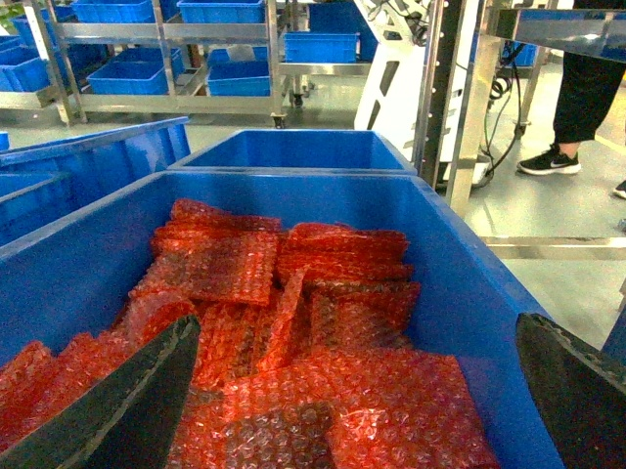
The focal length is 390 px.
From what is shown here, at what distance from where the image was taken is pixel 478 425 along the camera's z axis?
23.1cm

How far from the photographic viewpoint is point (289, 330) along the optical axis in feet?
1.037

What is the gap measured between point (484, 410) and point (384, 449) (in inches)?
2.70

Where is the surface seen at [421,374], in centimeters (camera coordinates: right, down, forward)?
(6.9, 8.9, 26.4)

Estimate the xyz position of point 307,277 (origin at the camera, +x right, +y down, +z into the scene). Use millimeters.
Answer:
(-12, 35, 401)

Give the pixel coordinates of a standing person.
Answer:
(577, 88)

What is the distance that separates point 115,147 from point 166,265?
0.360 metres

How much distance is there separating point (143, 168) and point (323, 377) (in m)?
0.650

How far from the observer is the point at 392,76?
149.6 cm

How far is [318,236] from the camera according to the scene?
1.420 ft

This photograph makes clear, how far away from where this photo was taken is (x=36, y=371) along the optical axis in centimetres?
25.6

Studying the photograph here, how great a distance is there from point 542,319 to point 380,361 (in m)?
0.190

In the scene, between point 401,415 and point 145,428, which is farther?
point 401,415

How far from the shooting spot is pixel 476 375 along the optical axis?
0.248 meters

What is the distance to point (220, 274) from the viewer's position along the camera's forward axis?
397 mm

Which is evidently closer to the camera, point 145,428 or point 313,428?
point 145,428

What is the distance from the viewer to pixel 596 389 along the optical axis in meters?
0.075

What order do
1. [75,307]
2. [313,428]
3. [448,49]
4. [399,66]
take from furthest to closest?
1. [399,66]
2. [448,49]
3. [75,307]
4. [313,428]
